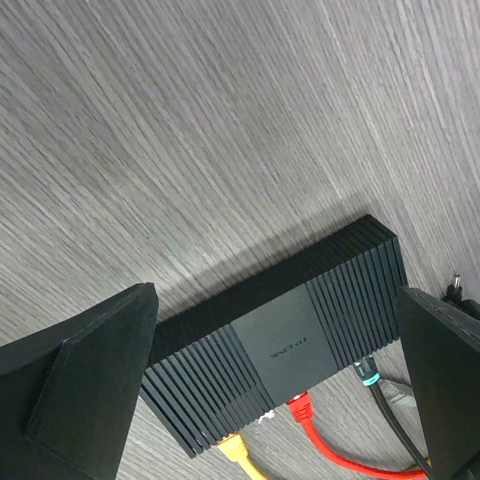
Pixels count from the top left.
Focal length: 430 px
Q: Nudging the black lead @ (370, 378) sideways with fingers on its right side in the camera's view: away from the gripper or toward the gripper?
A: Toward the gripper
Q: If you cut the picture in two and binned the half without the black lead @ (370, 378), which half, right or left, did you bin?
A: Left
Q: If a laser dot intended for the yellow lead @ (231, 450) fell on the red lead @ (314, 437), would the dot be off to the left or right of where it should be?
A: Right
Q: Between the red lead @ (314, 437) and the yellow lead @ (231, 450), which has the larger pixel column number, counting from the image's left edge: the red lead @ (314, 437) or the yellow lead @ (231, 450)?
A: The red lead
